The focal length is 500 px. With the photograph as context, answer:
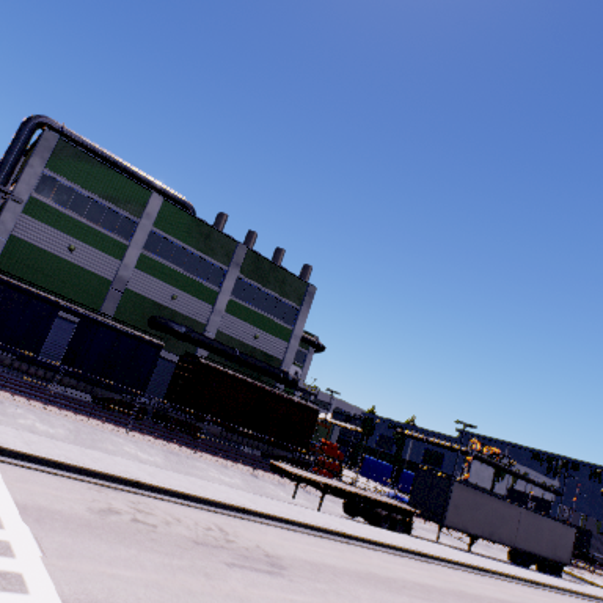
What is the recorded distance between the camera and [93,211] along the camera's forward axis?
3203 centimetres

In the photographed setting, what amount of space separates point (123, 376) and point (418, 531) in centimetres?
2215

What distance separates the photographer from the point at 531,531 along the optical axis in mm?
36789

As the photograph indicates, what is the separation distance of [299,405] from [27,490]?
27.5 meters

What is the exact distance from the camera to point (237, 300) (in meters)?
39.6

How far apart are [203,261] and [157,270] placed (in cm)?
389

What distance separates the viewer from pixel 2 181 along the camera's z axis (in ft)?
94.7

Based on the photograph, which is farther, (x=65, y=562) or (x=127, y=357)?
(x=127, y=357)

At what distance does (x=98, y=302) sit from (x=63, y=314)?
237 cm

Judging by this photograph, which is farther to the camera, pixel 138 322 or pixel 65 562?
pixel 138 322

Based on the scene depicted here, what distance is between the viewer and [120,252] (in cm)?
3321

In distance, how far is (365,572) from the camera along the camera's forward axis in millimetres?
15853

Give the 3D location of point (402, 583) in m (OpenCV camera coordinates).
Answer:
(2.97, 8.62, 16.45)

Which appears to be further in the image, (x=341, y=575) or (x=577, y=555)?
(x=577, y=555)

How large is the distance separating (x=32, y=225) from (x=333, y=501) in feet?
82.9

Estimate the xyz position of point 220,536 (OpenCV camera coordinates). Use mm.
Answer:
(-2178, 6055, 13207)

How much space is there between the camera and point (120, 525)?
35.2ft

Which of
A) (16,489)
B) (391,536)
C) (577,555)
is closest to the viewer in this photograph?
(16,489)

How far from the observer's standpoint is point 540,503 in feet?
285

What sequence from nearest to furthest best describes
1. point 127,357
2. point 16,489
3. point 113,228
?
point 16,489 < point 127,357 < point 113,228

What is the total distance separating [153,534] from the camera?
434 inches

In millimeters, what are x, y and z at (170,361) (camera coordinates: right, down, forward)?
(-9799, 4393, 36300)

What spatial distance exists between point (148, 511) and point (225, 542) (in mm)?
2100
